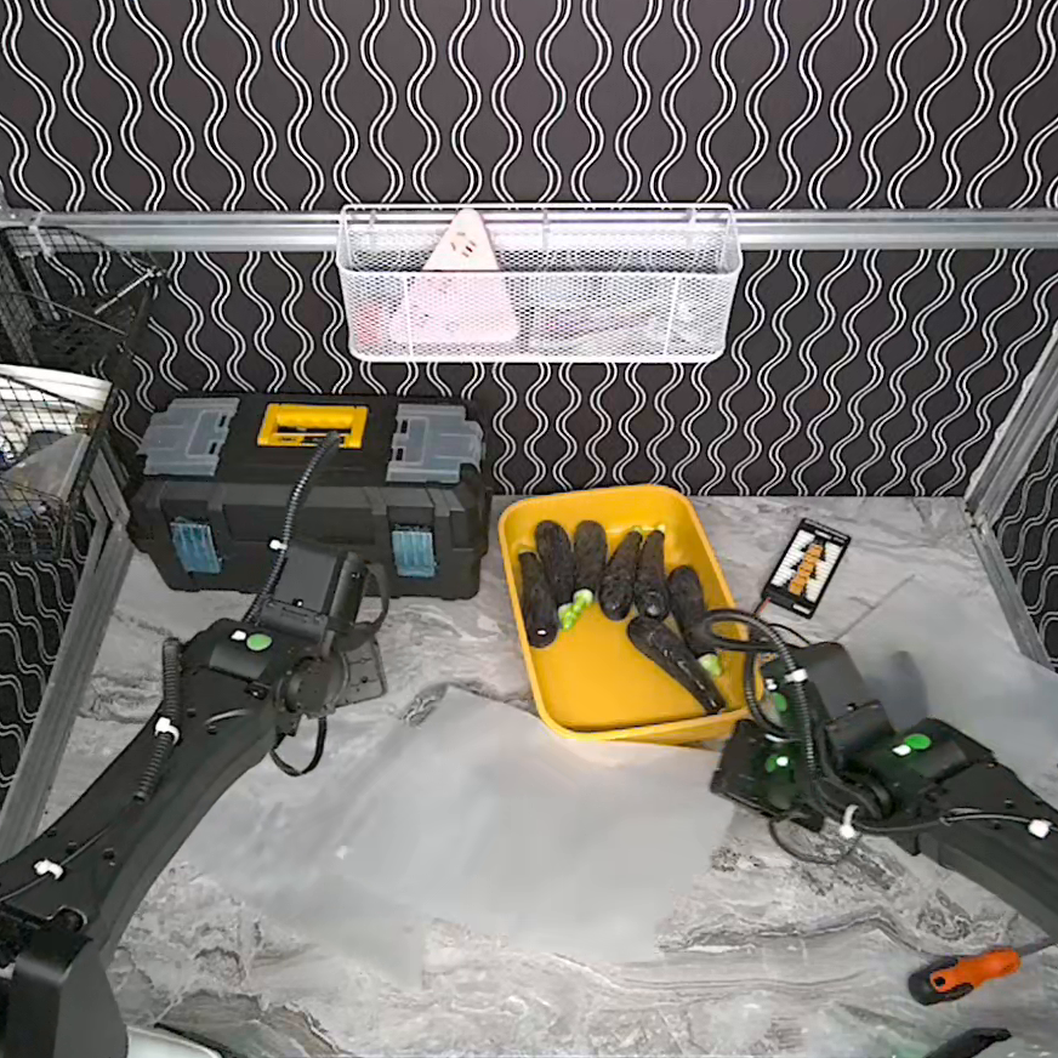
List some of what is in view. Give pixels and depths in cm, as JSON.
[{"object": "small black picture card", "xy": [806, 570], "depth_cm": 113.2}, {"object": "white wire basket", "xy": [458, 282], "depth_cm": 93.7}, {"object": "pink triangular card", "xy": [461, 296], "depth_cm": 88.0}]
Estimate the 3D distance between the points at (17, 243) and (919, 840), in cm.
99.4
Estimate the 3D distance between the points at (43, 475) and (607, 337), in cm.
55.3
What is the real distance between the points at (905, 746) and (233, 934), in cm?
63.0
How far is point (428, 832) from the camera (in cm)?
92.6
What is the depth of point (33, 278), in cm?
100.1
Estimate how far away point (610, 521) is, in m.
1.168
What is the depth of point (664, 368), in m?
1.115
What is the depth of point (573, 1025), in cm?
82.0
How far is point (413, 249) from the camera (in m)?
0.944
